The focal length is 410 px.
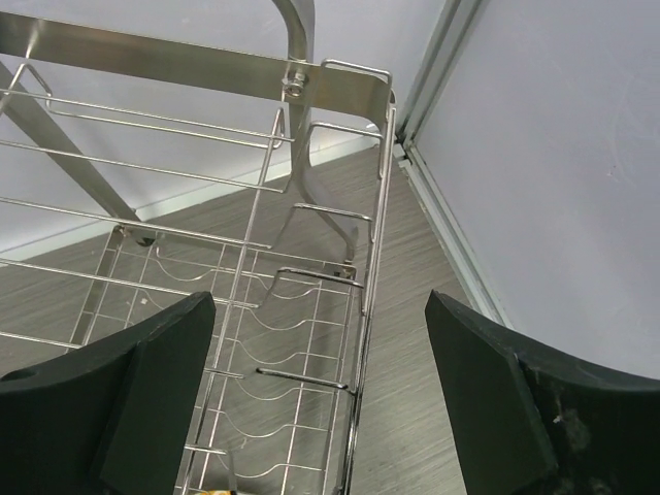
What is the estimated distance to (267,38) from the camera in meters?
0.387

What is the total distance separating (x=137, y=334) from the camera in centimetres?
10.1

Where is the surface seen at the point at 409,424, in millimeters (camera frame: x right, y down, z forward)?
(102, 205, 481)

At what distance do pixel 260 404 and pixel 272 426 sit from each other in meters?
0.028

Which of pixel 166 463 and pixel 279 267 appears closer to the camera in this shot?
pixel 166 463

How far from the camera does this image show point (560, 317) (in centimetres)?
48.2

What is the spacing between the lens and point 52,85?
34.1cm

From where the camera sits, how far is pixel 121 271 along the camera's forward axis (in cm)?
51.3

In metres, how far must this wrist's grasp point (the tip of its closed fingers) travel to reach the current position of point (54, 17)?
0.309

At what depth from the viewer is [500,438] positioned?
3.46 inches

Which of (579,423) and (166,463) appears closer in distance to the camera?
(579,423)

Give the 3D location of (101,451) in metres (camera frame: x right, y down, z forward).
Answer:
(-0.043, 0.038, 0.077)

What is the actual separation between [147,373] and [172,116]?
394 millimetres

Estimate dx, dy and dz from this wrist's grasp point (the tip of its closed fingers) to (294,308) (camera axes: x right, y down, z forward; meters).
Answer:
(-0.036, 0.054, 0.366)

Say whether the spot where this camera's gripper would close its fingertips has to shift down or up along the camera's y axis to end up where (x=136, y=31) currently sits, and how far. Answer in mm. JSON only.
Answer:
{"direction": "up", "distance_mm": 198}

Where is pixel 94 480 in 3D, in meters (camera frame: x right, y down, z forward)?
(-0.044, 0.043, 0.076)

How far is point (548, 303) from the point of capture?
493mm

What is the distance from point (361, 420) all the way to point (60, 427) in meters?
0.454

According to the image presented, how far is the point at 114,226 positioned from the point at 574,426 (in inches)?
22.44

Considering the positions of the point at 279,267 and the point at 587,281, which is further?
the point at 279,267

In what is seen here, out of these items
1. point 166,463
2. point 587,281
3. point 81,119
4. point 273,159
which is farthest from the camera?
point 273,159

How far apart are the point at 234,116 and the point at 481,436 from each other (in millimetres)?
446

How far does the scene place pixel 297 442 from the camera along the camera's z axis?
1.526 feet

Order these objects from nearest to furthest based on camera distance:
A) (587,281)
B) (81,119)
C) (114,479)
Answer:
(114,479), (81,119), (587,281)

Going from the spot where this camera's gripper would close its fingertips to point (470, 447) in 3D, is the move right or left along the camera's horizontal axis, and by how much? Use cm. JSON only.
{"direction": "right", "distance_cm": 4.1}

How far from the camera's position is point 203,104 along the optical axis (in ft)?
1.419

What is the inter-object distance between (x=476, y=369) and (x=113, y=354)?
85 mm
